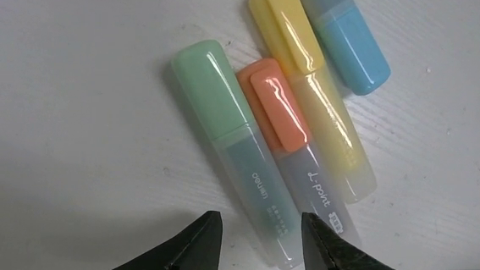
The approach depth from the fingertips to the green highlighter near 201,68 is about 4.7 cm.
The remaining forward travel before the fingers are even with the orange highlighter near 267,92 is 4.6 cm.
Compared with the jaws, the pale blue highlighter near 341,29 is off to the right.
To line the gripper up with the green highlighter near 201,68, it needs to move 2.5 cm to the left.
Along where the gripper points, the separation between its tips and the yellow highlighter near 277,10 is 7.3 cm.
The pale blue highlighter near 341,29 lies at roughly 16.1 cm from the camera.
